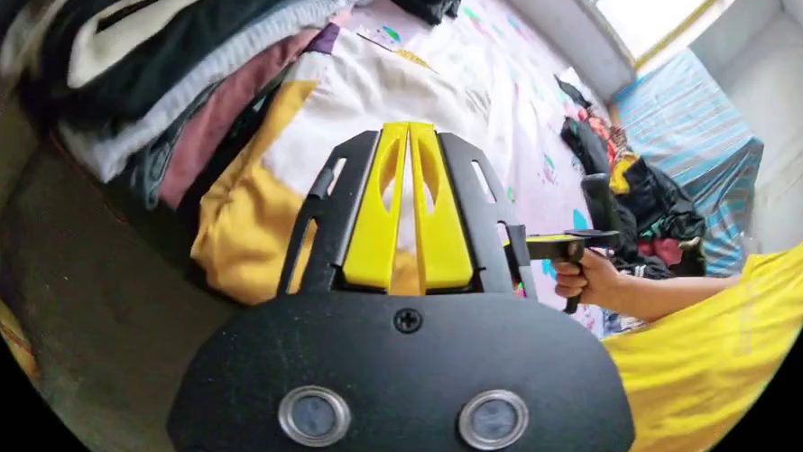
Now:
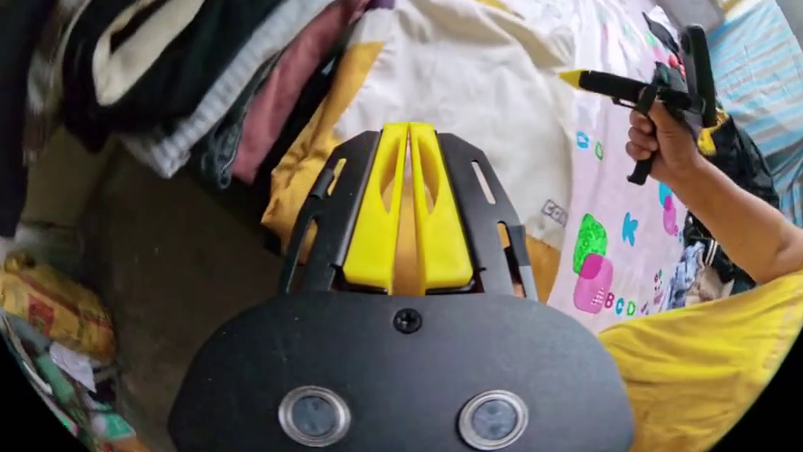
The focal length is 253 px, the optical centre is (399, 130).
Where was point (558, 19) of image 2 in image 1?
[474, 79]
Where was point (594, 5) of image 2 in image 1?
[507, 68]
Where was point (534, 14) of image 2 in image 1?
[452, 74]
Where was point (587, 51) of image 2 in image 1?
[500, 108]
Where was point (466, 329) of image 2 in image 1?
on the gripper
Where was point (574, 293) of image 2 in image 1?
hidden
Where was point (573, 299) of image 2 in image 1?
hidden
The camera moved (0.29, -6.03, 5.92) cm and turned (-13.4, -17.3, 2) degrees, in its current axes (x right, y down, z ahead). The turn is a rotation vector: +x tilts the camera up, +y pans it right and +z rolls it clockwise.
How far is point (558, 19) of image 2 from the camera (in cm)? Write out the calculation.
Same point in image 1: (474, 79)
Lens distortion: too large to triangulate
Estimated depth ~ 89.2 cm
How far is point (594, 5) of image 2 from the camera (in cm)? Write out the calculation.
Same point in image 1: (507, 68)
Lens distortion: too large to triangulate
Estimated depth ~ 106.6 cm
